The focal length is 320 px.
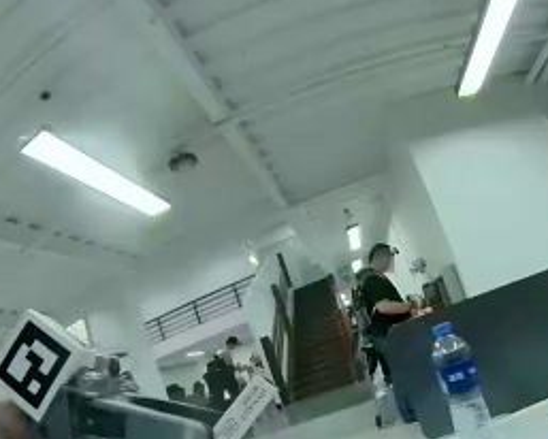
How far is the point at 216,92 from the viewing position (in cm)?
215.3

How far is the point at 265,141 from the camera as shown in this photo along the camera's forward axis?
2849 mm

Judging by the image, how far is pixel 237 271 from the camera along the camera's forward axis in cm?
384.3

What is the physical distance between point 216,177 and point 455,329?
2.846 m

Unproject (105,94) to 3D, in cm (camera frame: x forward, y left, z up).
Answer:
(195.7, 99.8, 77.6)

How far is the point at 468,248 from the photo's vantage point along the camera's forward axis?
2.203 metres

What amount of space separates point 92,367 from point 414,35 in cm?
261.4

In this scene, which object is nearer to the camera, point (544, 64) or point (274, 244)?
point (544, 64)

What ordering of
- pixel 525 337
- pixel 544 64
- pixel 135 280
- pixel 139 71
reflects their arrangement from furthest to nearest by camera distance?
pixel 135 280 → pixel 544 64 → pixel 139 71 → pixel 525 337

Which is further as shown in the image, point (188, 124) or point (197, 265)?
point (197, 265)

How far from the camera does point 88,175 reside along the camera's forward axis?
200.1cm

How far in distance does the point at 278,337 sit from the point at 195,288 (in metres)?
1.217

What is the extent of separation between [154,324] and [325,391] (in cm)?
234.0

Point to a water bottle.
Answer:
(459,388)

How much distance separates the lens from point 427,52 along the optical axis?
219.3 centimetres

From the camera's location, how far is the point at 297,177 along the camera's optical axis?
3.506m

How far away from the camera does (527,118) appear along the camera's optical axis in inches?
94.35

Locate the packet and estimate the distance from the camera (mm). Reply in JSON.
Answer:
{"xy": [235, 423], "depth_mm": 207}

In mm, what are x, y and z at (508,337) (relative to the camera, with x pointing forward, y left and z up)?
(458, -424, -191)
